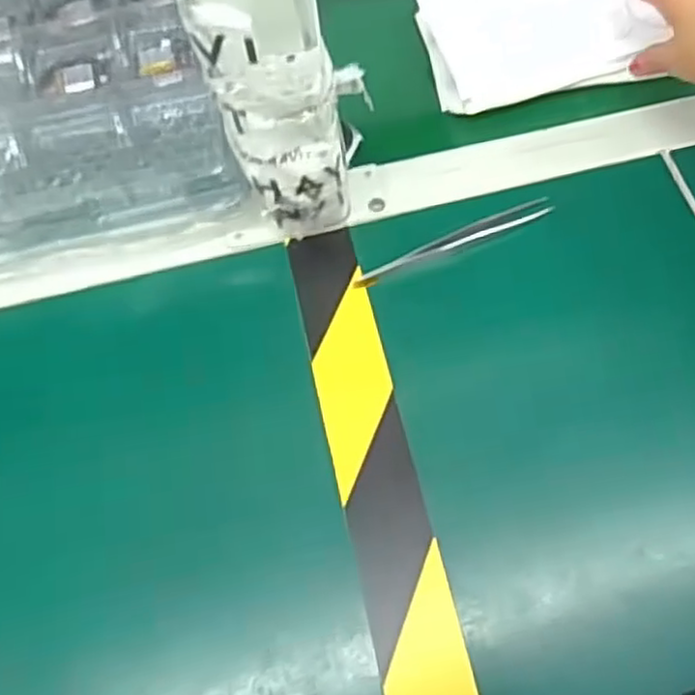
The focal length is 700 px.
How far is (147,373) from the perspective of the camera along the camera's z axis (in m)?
0.889

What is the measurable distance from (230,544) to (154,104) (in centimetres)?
67.8

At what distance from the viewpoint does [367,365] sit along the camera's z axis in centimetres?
38.5

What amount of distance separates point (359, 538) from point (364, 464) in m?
0.035

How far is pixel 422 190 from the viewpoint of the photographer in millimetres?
432

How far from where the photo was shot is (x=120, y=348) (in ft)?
2.840

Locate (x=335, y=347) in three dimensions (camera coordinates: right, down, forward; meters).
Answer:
(-0.004, -0.003, 0.390)

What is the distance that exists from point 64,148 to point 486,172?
25.4 centimetres

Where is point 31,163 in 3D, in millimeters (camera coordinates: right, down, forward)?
(-181, -111, 428)

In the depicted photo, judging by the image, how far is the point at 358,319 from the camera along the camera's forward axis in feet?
1.292

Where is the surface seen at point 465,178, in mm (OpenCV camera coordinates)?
(77, -111, 432)

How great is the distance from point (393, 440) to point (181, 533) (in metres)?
0.641

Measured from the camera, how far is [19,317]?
0.780 meters

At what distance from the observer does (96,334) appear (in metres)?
0.838

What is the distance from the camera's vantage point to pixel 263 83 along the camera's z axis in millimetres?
308

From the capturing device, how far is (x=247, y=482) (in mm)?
968
